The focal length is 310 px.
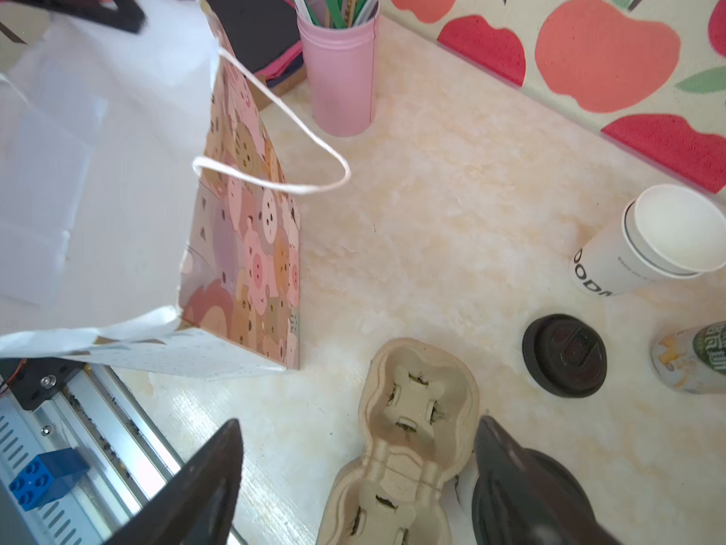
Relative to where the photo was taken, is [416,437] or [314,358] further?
[314,358]

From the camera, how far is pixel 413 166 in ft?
1.545

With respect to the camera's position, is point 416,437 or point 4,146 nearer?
point 4,146

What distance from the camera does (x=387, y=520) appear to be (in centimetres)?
29.6

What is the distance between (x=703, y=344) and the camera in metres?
0.320

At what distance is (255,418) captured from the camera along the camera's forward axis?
1.171 ft

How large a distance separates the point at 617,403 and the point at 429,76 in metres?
0.531

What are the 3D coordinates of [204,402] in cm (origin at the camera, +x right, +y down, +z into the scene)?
(-18.6, 14.2, 36.1)

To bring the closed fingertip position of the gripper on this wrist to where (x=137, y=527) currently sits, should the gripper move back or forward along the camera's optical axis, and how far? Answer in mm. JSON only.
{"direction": "back", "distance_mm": 38}

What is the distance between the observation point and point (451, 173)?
1.532ft

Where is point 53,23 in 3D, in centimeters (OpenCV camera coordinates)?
(-20.4, -15.3, 19.0)

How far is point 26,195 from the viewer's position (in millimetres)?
178

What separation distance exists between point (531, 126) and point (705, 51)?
0.659ft

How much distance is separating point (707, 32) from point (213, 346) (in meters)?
0.638

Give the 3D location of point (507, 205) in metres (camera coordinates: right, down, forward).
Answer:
(0.212, -0.094, 0.449)

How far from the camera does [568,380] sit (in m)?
0.347

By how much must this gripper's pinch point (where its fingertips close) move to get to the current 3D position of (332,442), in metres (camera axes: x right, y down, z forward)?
(-0.031, 0.131, 0.254)

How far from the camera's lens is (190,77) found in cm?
23.2

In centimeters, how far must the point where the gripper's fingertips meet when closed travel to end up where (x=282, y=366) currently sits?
21.6

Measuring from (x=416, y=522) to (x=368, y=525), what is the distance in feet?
0.147

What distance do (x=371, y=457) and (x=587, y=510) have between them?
0.533 feet

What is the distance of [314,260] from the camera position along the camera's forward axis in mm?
420

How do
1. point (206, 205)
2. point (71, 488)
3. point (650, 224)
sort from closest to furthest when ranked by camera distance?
point (206, 205)
point (650, 224)
point (71, 488)

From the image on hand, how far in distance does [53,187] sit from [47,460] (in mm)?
280

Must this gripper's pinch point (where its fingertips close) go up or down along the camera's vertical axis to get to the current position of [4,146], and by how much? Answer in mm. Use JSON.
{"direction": "up", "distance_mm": 114}

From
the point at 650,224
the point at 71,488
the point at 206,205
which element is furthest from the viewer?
the point at 71,488

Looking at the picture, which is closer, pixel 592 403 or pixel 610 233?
pixel 610 233
